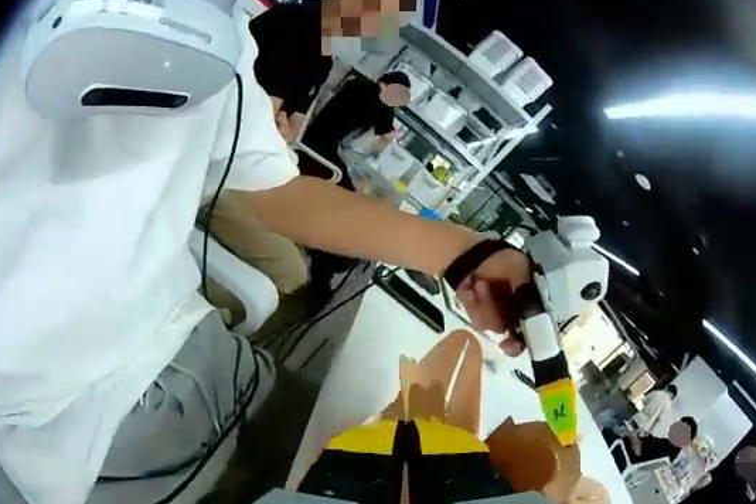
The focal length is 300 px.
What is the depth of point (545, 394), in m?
0.18
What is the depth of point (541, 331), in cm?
19.7
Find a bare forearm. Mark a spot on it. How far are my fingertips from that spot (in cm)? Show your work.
Where the fingertips would meet: pixel (431, 401), depth ≈ 12.8 cm
Bare forearm: pixel (324, 217), depth ≈ 32.0 cm
Forward = object depth - fingertip depth = 32.0 - 12.8 = 19.2 cm
Right of the fingertips ≈ -10.2 cm
Down from the fingertips ≈ -12.5 cm
Straight-line distance = sqrt(forward^2 + right^2 + down^2) = sqrt(19.2^2 + (-10.2)^2 + (-12.5)^2) = 25.1 cm
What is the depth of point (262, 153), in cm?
29.2
